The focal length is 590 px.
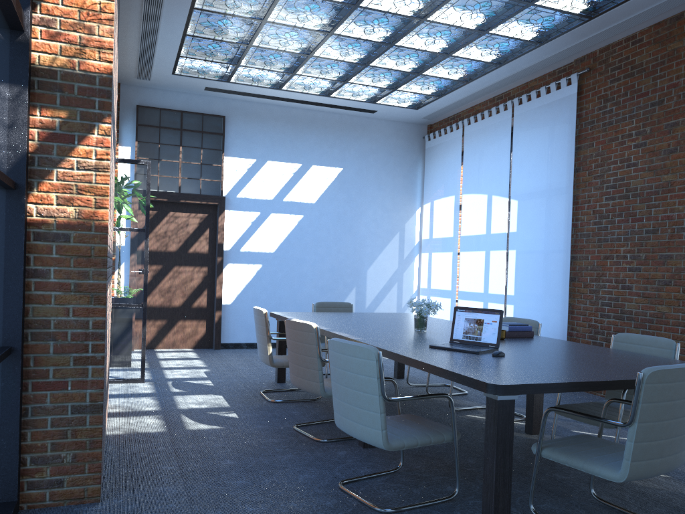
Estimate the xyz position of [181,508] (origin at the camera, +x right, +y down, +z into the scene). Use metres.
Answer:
(-0.87, 1.24, 3.22)

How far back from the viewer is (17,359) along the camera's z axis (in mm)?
3033

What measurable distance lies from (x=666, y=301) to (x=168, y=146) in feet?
23.2

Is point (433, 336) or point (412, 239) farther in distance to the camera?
point (412, 239)

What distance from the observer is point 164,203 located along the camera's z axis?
9.21m

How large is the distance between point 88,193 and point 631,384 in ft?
9.97

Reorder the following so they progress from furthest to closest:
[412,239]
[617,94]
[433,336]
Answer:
[412,239] → [617,94] → [433,336]

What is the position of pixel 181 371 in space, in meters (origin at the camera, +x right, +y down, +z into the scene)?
(-2.00, 1.13, 7.36)

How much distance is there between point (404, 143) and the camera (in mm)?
10563

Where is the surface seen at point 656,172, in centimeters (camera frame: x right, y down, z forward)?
(323, -111, 609)

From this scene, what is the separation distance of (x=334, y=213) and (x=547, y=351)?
6404mm

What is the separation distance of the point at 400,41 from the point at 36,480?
19.2ft

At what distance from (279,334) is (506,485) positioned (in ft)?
13.9

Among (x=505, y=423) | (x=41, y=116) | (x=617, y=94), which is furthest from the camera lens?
(x=617, y=94)

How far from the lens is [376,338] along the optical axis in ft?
15.0

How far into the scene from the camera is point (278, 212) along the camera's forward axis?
32.1 feet

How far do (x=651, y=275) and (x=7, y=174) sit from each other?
582 cm

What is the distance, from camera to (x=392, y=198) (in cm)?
1051

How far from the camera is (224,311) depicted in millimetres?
9527

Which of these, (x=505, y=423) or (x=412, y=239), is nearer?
(x=505, y=423)

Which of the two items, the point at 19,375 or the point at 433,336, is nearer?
the point at 19,375

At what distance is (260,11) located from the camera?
20.4 ft

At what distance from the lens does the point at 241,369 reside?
7.70m
